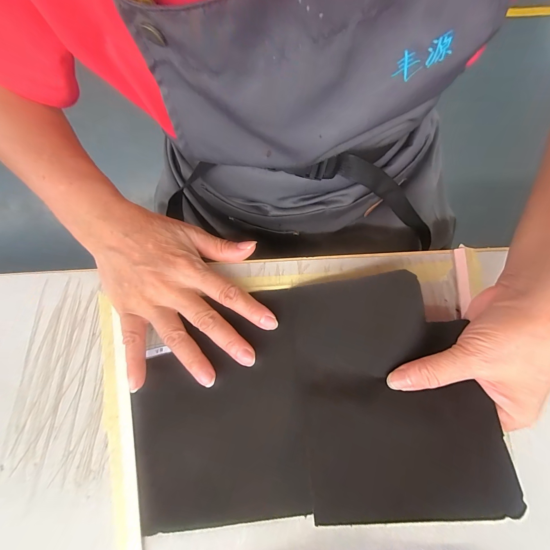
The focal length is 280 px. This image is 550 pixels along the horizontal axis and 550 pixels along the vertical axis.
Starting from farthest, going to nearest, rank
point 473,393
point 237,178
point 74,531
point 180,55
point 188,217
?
point 188,217
point 237,178
point 74,531
point 473,393
point 180,55

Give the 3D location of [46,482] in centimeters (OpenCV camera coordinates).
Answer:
(-17.6, 15.9, 22.4)

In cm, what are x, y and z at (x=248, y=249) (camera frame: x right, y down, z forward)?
(-2.4, -2.3, 25.9)

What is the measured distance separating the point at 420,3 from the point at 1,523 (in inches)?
17.51

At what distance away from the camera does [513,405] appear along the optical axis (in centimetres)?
18.4

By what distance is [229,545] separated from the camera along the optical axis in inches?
8.35

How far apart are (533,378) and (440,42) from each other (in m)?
0.22

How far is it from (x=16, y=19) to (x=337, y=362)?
1.126 ft

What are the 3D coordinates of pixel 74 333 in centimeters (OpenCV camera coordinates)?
(-17.9, 5.2, 25.5)

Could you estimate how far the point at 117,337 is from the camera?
9.95 inches

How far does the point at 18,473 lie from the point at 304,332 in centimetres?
24.9

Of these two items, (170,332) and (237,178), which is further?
(237,178)

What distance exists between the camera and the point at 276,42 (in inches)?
6.26

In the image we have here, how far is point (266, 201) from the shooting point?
331 mm

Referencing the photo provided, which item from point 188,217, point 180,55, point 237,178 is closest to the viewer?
point 180,55

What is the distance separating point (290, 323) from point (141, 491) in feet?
0.56

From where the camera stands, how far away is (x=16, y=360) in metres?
0.24

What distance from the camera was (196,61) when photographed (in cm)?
16.7

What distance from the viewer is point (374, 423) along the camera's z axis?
21.7 centimetres

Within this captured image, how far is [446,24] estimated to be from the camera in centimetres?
16.8

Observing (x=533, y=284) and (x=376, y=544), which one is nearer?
(x=533, y=284)

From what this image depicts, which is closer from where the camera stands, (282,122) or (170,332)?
(282,122)

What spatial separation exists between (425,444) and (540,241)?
163 millimetres
